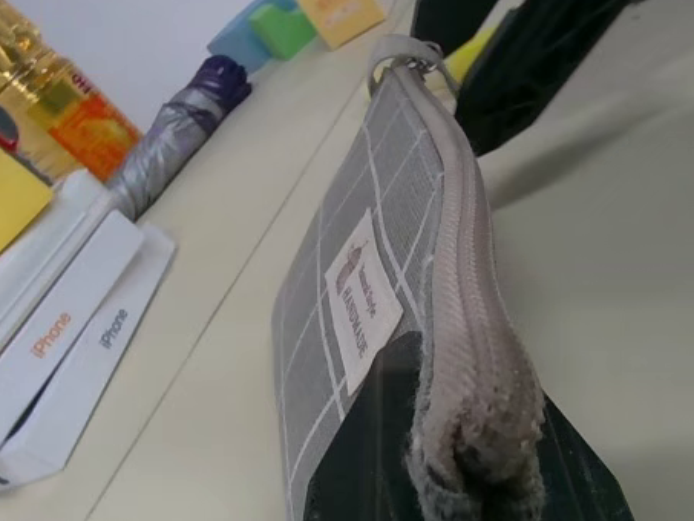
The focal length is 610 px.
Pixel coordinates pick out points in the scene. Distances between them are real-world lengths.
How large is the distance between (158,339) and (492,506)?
1.064 feet

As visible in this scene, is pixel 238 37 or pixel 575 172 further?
pixel 238 37

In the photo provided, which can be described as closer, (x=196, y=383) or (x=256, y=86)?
(x=196, y=383)

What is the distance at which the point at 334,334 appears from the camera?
14.6 cm

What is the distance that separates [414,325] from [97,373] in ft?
0.968

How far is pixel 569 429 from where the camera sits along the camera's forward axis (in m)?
0.069

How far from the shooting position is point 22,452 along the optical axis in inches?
12.26

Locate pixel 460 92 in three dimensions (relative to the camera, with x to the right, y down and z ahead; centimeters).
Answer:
(3.3, -4.9, 17.8)

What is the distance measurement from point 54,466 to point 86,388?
1.83 inches

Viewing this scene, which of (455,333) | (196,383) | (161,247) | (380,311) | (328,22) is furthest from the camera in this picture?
(328,22)

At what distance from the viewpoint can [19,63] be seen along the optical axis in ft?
1.929

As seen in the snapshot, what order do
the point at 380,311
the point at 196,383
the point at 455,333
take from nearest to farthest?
the point at 455,333, the point at 380,311, the point at 196,383

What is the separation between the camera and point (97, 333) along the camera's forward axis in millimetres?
366

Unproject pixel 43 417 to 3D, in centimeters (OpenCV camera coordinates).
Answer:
(-16.1, 8.4, 32.3)

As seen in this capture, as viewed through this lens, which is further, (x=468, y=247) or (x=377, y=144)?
(x=377, y=144)

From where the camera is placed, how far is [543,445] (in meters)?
0.066

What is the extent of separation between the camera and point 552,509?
0.193ft

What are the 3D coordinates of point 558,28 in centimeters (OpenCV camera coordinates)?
(5.6, -6.1, 16.0)

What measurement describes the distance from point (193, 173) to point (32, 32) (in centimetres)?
21.5

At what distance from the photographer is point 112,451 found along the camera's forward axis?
0.294 metres

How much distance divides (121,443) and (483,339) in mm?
270

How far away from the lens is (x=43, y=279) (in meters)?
0.352
